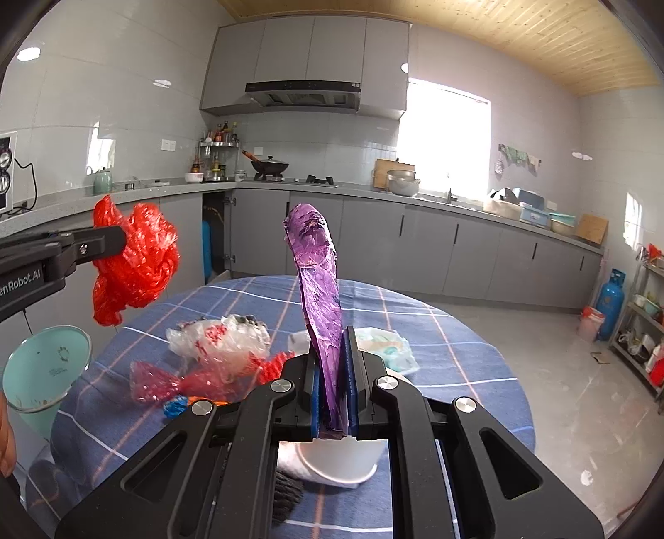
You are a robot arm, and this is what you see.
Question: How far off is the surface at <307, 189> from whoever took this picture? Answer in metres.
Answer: 1.689 m

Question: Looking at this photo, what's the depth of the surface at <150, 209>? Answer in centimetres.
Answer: 15.0 cm

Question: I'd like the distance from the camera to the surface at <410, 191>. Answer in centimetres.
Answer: 170.6 cm

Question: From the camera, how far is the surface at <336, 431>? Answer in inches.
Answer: 3.4 in

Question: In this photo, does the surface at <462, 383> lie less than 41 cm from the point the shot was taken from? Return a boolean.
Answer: True

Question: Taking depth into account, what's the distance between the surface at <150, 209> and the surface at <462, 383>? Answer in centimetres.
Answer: 37.9 cm

